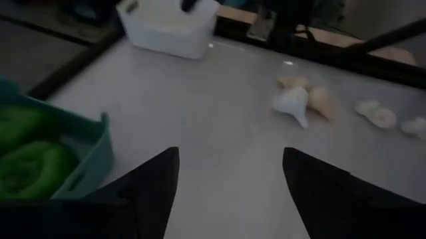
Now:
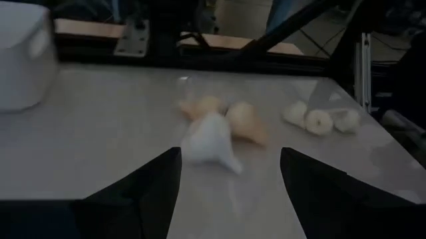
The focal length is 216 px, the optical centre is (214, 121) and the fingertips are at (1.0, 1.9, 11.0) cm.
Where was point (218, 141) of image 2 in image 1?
[296, 104]
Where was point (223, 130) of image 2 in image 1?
[302, 98]
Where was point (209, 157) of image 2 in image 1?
[287, 112]
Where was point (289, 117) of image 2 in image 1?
[359, 108]
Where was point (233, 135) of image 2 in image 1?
[309, 106]
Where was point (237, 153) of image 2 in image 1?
[308, 116]
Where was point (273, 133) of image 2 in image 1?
[341, 115]
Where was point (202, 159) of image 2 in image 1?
[282, 111]
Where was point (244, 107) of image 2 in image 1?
[323, 90]
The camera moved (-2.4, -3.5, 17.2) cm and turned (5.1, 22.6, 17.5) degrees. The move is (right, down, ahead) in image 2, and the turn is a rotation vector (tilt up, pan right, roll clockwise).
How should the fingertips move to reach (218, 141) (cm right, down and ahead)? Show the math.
Match in image 1: (296, 104)
Lens distortion: small
Corrected for the turn = (296, 104) rotated by (-5.1, -22.6, -17.5) degrees = (203, 114)
Shift in y = 114 - 141 = -27 px
Pixels from centre = 114 - 121 = -7 px
Depth = (focal length × move down - pixels from centre × move ahead) / shift = (216 × (-3.5) - (-7) × 17.2) / (-27) = (-756 - (-120.4)) / (-27) = -635.6 / (-27) = 23.5 cm
Right of the camera = (x - centre x) × depth / focal length = (218 - 214) × 23.5 / 216 = 0.4 cm
Down from the camera = (y - centre y) × depth / focal length = (141 - 121) × 23.5 / 216 = 2.2 cm
Offset = (right, down, depth) - fingertips = (0.4, 2.2, 23.5) - (1.0, 1.9, 11.0) = (-0.6, 0.3, 12.5) cm
Would closing now pinch that exact spot? no
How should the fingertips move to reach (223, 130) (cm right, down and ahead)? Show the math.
Match in image 1: (302, 98)
Lens distortion: small
Corrected for the turn = (302, 98) rotated by (-5.1, -22.6, -17.5) degrees = (206, 107)
Shift in y = 107 - 130 = -23 px
Pixels from centre = 107 - 121 = -14 px
Depth = (focal length × move down - pixels from centre × move ahead) / shift = (216 × (-3.5) - (-14) × 17.2) / (-23) = (-756 - (-240.8)) / (-23) = -515.2 / (-23) = 22.4 cm
Right of the camera = (x - centre x) × depth / focal length = (223 - 214) × 22.4 / 216 = 0.9 cm
Down from the camera = (y - centre y) × depth / focal length = (130 - 121) × 22.4 / 216 = 0.9 cm
Offset = (right, down, depth) - fingertips = (0.9, 0.9, 22.4) - (1.0, 1.9, 11.0) = (-0.1, -1.0, 11.4) cm
Would closing now pinch that exact spot? no
